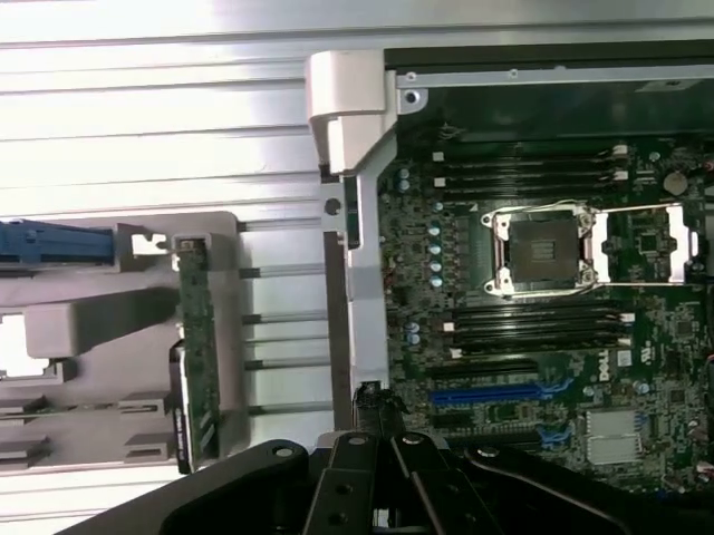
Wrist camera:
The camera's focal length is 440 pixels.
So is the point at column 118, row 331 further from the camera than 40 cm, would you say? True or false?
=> false
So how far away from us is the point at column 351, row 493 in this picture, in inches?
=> about 3 in
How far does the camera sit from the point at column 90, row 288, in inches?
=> about 14 in
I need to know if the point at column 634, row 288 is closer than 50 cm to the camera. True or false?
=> true
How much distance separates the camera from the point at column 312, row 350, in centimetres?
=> about 38 cm
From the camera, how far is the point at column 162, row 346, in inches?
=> about 15 in
